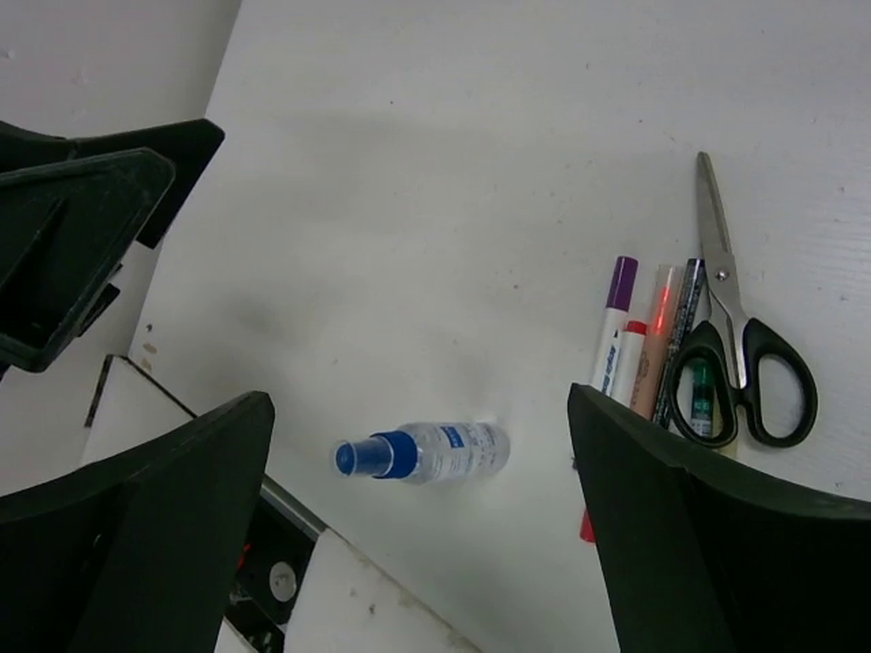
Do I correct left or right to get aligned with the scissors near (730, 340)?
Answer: right
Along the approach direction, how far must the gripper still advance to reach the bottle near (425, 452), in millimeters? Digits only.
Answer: 44
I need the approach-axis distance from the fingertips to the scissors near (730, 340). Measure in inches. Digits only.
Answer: 3.2
